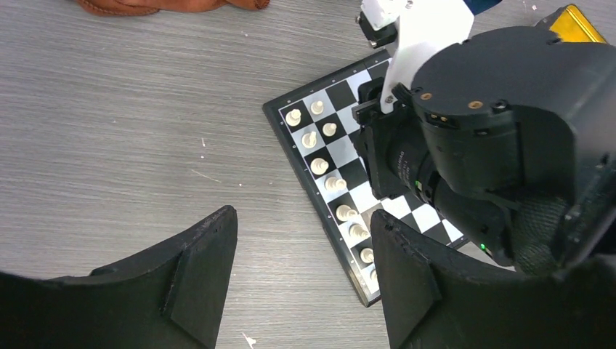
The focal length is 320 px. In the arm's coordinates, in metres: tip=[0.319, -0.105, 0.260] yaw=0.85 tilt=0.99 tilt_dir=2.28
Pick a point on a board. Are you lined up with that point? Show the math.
Board: pixel (332, 90)
Spot straight below the gripper: (263, 209)
Offset right in the picture ≈ 0.082 m
Offset up in the picture ≈ 0.148 m
Picture right, in the arm's axes = (cos(yaw), sin(yaw)) = (cos(0.85), sin(0.85)) = (0.660, 0.751)
Picture up, in the arm's axes = (-sin(yaw), cos(yaw)) = (-0.751, 0.660)
Move = offset right · picture right + offset up · picture up = 0.082 · (0.660, 0.751) + 0.148 · (-0.751, 0.660) = (-0.057, 0.159) m
Goal = tip + move = (0.319, -0.105) + (-0.057, 0.159) = (0.262, 0.054) m
Length of the move = √((-0.057)² + 0.159²) = 0.169 m
Lined up (within 0.02 m)? 0.169 ≥ 0.02, so no
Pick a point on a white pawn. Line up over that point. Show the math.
White pawn: pixel (293, 115)
Spot straight below the gripper: (263, 209)
Offset right in the picture ≈ 0.030 m
Offset up in the picture ≈ 0.108 m
Picture right, in the arm's axes = (cos(yaw), sin(yaw)) = (cos(0.85), sin(0.85)) = (0.660, 0.751)
Picture up, in the arm's axes = (-sin(yaw), cos(yaw)) = (-0.751, 0.660)
Move = offset right · picture right + offset up · picture up = 0.030 · (0.660, 0.751) + 0.108 · (-0.751, 0.660) = (-0.061, 0.094) m
Goal = tip + move = (0.319, -0.105) + (-0.061, 0.094) = (0.258, -0.011) m
Length of the move = √((-0.061)² + 0.094²) = 0.112 m
Lined up before moving (within 0.02 m)? 0.112 ≥ 0.02, so no
